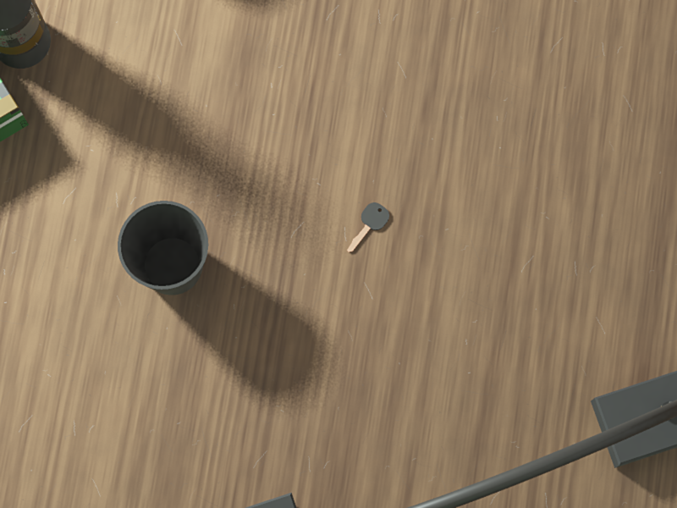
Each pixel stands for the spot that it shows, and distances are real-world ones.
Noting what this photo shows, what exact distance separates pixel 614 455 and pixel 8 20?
71.2 centimetres

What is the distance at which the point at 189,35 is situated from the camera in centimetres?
177.8

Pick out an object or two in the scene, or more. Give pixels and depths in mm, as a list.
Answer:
- key (371, 222): 1732 mm

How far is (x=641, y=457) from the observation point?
1.656m

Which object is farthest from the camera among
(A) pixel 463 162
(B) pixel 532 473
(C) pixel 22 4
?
(A) pixel 463 162

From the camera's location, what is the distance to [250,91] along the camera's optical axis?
1.765 m

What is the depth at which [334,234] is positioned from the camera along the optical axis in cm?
173.3

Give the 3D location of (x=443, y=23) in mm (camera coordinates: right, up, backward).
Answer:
(108, 237, -1781)

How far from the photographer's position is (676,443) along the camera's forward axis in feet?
5.440

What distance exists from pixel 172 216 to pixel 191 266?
2.81 inches

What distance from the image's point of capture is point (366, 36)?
69.99 inches

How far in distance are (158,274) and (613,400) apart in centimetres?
46.3

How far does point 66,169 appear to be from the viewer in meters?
1.748

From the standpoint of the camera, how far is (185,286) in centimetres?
166.4

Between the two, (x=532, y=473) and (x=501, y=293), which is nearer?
(x=532, y=473)

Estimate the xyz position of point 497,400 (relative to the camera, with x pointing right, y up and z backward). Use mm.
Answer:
(156, -144, -1697)

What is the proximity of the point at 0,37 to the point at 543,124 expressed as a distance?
0.548m
